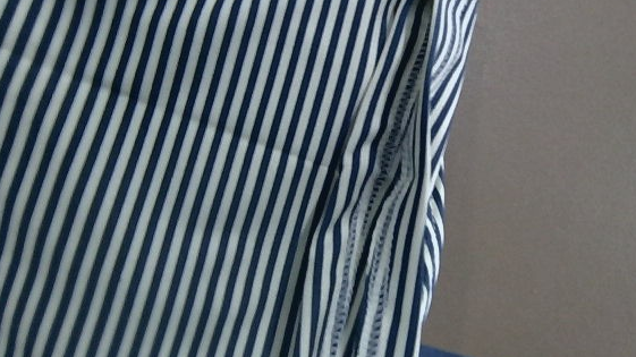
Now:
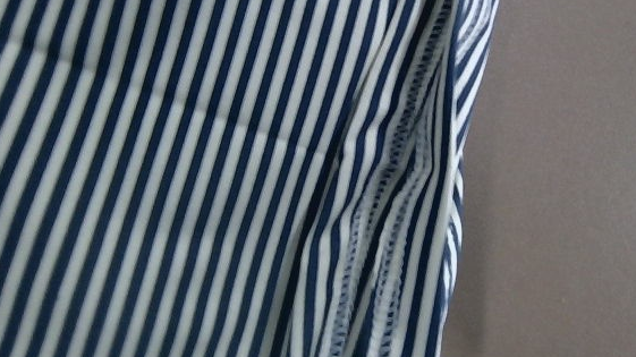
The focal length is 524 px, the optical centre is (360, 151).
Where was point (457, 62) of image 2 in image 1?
[432, 93]
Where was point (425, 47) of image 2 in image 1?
[408, 78]
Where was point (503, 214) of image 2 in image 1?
[481, 217]
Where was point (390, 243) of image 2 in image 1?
[381, 238]
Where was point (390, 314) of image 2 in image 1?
[381, 296]
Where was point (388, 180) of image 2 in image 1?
[379, 187]
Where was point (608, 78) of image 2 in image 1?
[571, 100]
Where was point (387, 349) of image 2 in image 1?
[379, 324]
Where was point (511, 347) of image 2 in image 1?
[490, 331]
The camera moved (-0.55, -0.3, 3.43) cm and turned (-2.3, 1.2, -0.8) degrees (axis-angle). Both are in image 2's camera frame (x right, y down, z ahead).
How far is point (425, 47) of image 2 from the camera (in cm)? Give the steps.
Match in image 1: (408, 78)
Lens distortion: small
Corrected for the turn = (408, 78) rotated by (2.3, -1.2, 0.8) degrees = (398, 57)
Disparity in x = 398 − 425 = -27 px
Pixels from centre = 398 − 360 = 38 px
Depth = (focal length × move right − pixels from centre × move ahead) / disparity = (524 × (-0.55) − 38 × 3.43) / (-27) = (-288.2 − 130.34) / (-27) = -418.54 / (-27) = 15.5 cm
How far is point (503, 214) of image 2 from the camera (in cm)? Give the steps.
Match in image 1: (481, 217)
Lens distortion: small
Corrected for the turn = (481, 217) rotated by (2.3, -1.2, 0.8) degrees = (468, 197)
Disparity in x = 468 − 503 = -35 px
Pixels from centre = 468 − 360 = 108 px
Depth = (focal length × move right − pixels from centre × move ahead) / disparity = (524 × (-0.55) − 108 × 3.43) / (-35) = (-288.2 − 370.44) / (-35) = -658.64 / (-35) = 18.8 cm
